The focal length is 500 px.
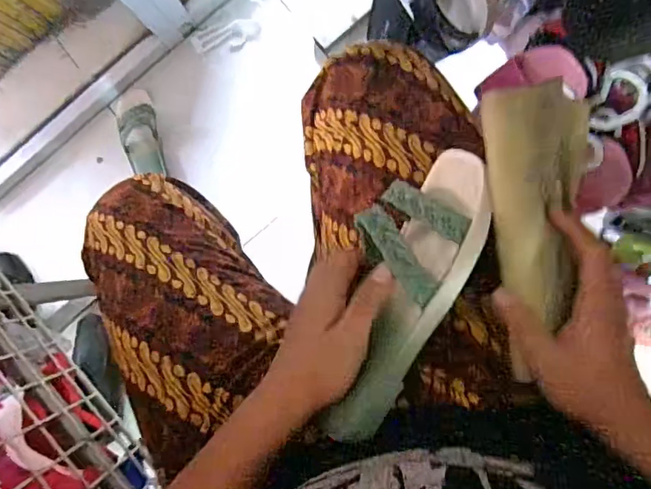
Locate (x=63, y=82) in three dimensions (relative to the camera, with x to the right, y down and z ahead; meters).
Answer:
(-0.540, -0.333, 1.025)

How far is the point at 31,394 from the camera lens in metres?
0.657

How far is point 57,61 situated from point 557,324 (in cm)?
106.8

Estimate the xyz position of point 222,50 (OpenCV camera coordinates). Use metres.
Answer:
(-0.205, -0.388, 0.996)

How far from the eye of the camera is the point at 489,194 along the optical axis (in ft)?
1.103

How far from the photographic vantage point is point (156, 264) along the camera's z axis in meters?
0.491

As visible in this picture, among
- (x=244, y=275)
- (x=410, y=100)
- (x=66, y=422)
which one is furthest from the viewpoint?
(x=66, y=422)

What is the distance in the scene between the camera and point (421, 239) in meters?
0.342

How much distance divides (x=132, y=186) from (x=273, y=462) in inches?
13.85

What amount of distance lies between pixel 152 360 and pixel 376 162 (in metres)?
0.268

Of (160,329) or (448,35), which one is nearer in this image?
(160,329)

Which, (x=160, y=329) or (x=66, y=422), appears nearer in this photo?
(x=160, y=329)

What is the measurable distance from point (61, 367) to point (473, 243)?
64.8cm

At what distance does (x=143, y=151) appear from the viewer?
0.991 meters

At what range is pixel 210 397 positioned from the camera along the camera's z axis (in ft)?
1.388

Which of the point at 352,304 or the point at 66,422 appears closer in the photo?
the point at 352,304

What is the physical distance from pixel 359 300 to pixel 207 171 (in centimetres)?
75.4

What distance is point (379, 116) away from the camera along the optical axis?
45.6 cm

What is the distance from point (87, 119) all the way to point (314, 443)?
0.916 metres

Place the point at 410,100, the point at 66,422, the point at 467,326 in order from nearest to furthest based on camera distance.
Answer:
the point at 467,326 → the point at 410,100 → the point at 66,422

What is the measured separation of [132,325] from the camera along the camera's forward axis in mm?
471

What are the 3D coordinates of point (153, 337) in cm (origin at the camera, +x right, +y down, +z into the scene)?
(-15.8, 8.6, 45.8)

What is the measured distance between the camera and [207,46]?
0.997 metres
